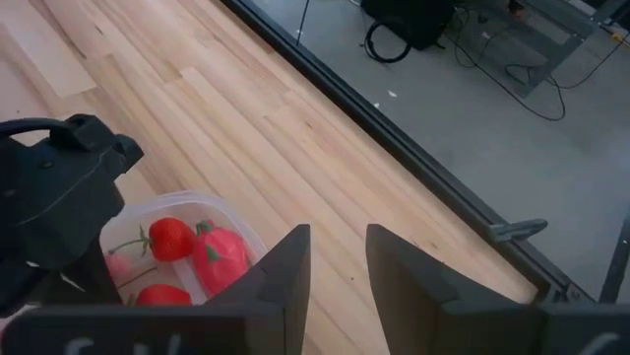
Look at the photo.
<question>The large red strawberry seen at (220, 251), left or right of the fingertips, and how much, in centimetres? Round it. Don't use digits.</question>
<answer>nine centimetres left</answer>
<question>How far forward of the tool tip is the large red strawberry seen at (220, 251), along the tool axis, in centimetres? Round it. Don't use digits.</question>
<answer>thirteen centimetres</answer>
